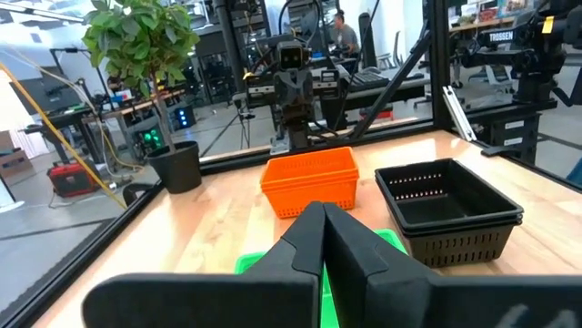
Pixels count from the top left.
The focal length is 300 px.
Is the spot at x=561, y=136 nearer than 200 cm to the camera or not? no
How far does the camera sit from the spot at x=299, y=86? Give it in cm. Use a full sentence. The estimated depth of the spot at x=299, y=86 from the camera is 54 cm.
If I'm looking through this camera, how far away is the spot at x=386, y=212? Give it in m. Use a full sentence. The distance between the lens and the spot at x=386, y=212 is 0.44 m.
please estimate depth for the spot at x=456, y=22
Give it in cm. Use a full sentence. The z-distance from the camera to the spot at x=456, y=22 is 418 cm.
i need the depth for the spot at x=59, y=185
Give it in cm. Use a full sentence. The camera sees the spot at x=59, y=185 at a depth of 365 cm.
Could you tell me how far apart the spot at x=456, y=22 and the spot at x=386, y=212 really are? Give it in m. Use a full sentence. The distance separating the spot at x=456, y=22 and the spot at x=386, y=212 is roughly 4.83 m.
